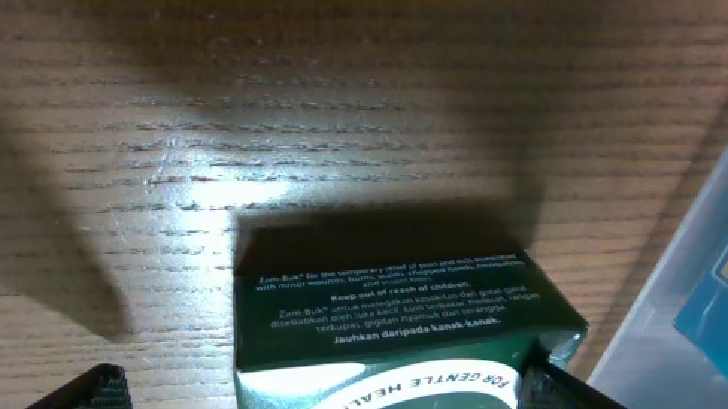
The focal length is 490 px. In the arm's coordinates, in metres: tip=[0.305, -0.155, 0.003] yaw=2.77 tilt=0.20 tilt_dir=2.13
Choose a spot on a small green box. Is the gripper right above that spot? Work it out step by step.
Small green box: pixel (384, 348)
Going straight down, the gripper lands at: (306, 387)
Gap right in the image ≈ 0.011 m
Gap up in the image ≈ 0.018 m
Image right, in the arm's axes = (cos(yaw), sin(yaw)) = (cos(2.77), sin(2.77)) = (-0.932, 0.363)
Image up, in the arm's axes = (-sin(yaw), cos(yaw)) = (-0.363, -0.932)
Move = gap right × image right + gap up × image up = 0.011 × (-0.932, 0.363) + 0.018 × (-0.363, -0.932) = (-0.017, -0.013) m
Goal = tip + move = (0.305, -0.155) + (-0.017, -0.013) = (0.288, -0.168) m
Length of the move = √((-0.017)² + (-0.013)²) = 0.021 m
Lined up (within 0.02 m)? 0.021 ≥ 0.02, so no
